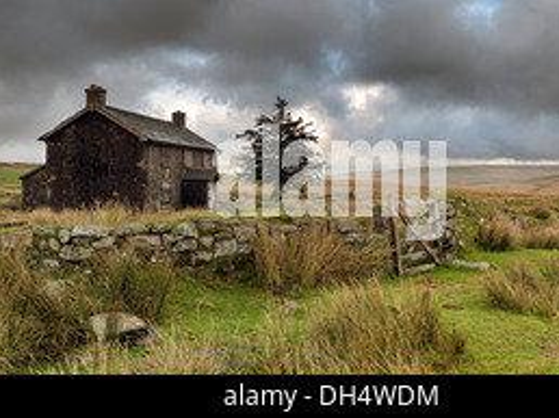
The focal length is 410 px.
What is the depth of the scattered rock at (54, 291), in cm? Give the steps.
Edges: (41, 287), (70, 287)
True span ≈ 37.3 cm
Apparent span = 70 − 41 = 29 px
Distance = focal length × true span ÷ apparent span = 410 × 37.3 ÷ 29 = 527.3 cm
